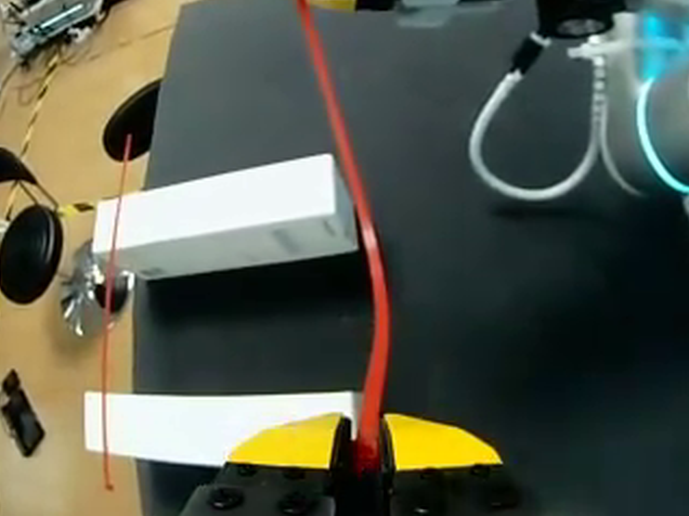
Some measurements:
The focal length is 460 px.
**Question:** Estimate the distance from the camera to the point at <570, 131>.
1: 20 inches
2: 12 inches
3: 33 inches
4: 7 inches
**Answer:** 1

**Question:** how far between the point at <159, 74> and the point at <458, 259>
1: 135 inches
2: 72 inches
**Answer:** 2

**Question:** Is it more than 11 inches from the camera to the point at <254, 235>?
1: Yes
2: No
**Answer:** 1

**Question:** Estimate how far from the lens the point at <159, 74> is.
1: 174 inches
2: 270 inches
3: 72 inches
4: 112 inches
**Answer:** 3

